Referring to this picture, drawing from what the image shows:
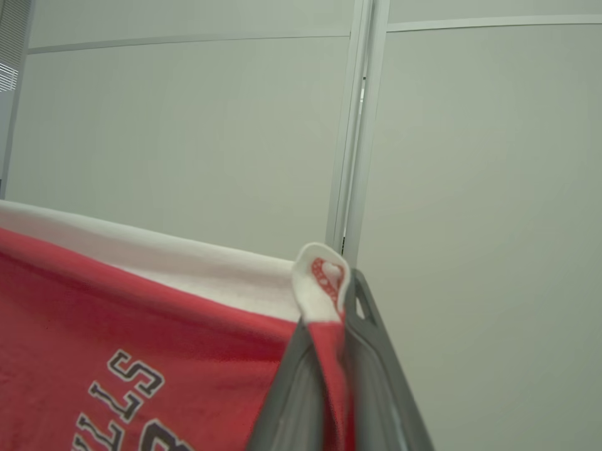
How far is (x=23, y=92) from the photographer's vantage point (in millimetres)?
984

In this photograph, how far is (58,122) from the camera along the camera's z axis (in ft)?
3.052

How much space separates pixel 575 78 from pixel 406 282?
487mm

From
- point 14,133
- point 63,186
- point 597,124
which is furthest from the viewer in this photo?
point 14,133

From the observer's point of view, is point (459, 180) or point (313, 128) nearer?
point (459, 180)

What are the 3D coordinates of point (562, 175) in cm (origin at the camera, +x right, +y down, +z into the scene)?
(47.2, -9.4, 51.6)

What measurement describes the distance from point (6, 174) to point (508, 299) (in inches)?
53.09

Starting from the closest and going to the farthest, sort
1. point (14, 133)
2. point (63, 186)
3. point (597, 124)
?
point (597, 124) < point (63, 186) < point (14, 133)

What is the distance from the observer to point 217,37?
77.6 cm

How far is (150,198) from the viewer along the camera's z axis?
0.805 meters

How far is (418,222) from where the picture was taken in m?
0.596

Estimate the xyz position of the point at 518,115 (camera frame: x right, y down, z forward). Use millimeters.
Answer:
(407, -208, 551)

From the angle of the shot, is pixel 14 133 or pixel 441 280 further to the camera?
pixel 14 133

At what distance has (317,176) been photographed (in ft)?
2.217

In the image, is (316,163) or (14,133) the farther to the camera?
(14,133)

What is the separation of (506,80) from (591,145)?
19.3 centimetres

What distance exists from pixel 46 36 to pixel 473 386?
1421mm

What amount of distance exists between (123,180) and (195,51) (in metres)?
0.362

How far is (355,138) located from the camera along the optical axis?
2.140 feet

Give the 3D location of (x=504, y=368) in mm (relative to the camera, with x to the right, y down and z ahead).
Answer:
(377, 264, 517)

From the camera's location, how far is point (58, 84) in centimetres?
94.5

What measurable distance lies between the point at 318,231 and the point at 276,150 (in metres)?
0.206

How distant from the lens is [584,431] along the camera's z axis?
0.458 meters
